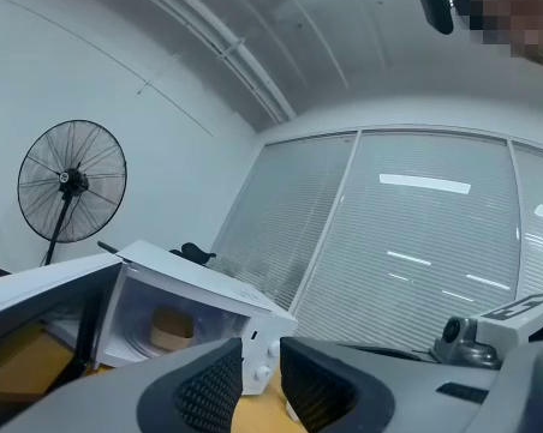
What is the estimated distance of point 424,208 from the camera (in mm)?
879

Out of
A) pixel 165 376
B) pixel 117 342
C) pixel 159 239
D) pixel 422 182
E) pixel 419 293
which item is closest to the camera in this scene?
pixel 165 376

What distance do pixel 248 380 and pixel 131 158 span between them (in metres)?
1.801

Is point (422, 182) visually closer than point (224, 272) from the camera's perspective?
Yes

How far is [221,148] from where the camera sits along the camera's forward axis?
1.995m

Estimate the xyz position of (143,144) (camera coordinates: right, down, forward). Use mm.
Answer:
(-1127, -694, 1410)

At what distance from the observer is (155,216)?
1495 mm

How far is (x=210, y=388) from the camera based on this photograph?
2.29 inches

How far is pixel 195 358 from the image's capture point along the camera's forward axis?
66 mm

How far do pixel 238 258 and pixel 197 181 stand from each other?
911mm

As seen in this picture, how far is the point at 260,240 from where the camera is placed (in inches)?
58.15

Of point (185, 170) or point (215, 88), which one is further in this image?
point (215, 88)

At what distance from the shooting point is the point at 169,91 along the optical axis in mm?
1541

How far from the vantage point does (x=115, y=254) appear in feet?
0.787

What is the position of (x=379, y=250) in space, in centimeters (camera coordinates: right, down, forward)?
(59.5, 16.8, 91.5)

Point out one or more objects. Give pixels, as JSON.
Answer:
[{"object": "container", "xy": [169, 330]}]

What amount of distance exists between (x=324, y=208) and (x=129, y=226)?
1611 mm

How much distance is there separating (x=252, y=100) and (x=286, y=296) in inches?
96.95
